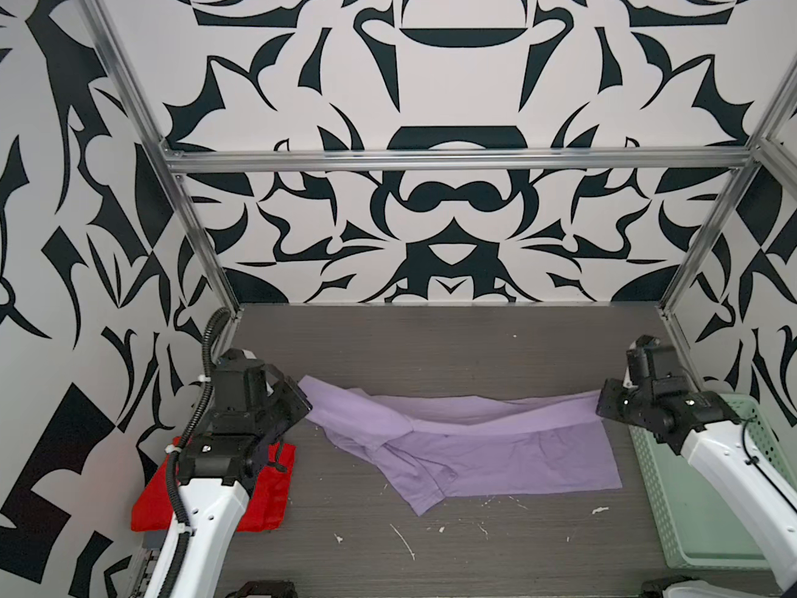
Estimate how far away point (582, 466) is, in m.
0.93
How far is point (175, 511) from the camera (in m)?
0.47
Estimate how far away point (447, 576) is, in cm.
81.9
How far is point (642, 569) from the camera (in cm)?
81.5
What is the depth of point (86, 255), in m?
0.76
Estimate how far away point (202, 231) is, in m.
1.09
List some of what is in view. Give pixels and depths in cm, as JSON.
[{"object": "aluminium frame crossbar", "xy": [462, 159], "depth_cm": 91.4}]
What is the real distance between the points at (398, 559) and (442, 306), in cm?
64.9
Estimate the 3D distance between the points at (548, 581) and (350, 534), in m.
0.36
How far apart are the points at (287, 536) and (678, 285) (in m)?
1.10
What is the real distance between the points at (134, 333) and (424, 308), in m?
0.67
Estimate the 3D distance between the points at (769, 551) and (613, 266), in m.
0.85
